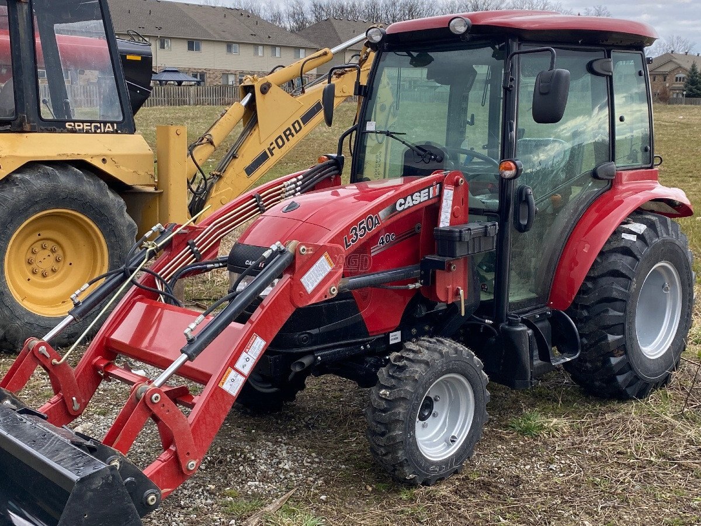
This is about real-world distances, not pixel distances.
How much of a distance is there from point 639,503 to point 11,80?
15.8ft

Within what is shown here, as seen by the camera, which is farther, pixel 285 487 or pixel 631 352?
pixel 631 352

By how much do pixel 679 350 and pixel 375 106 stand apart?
8.13ft

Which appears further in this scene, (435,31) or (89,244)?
(89,244)

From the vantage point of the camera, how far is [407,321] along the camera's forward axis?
13.6 feet

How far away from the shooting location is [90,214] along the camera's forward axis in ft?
18.9

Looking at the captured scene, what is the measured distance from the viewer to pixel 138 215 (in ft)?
21.1

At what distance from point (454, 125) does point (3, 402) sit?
2.61m

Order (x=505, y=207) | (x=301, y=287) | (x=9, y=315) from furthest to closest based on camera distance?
(x=9, y=315)
(x=505, y=207)
(x=301, y=287)

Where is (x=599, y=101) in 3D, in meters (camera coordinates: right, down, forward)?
(1.46, -0.94, 4.55)

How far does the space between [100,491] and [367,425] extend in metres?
1.38

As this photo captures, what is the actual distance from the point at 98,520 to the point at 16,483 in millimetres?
495

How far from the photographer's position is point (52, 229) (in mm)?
5773

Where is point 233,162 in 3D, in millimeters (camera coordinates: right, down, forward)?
(-1065, -916, 7082)

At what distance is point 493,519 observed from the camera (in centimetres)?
347

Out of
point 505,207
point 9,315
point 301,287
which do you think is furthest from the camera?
point 9,315

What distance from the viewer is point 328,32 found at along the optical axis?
59844mm

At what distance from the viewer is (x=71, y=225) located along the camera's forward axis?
5.82 metres

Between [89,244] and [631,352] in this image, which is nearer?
[631,352]

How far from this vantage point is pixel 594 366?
4535 millimetres

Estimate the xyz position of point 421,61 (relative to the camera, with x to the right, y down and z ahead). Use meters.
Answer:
(0.40, -1.13, 4.36)

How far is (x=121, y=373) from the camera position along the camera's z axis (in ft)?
11.7

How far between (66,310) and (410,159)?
2.99 metres
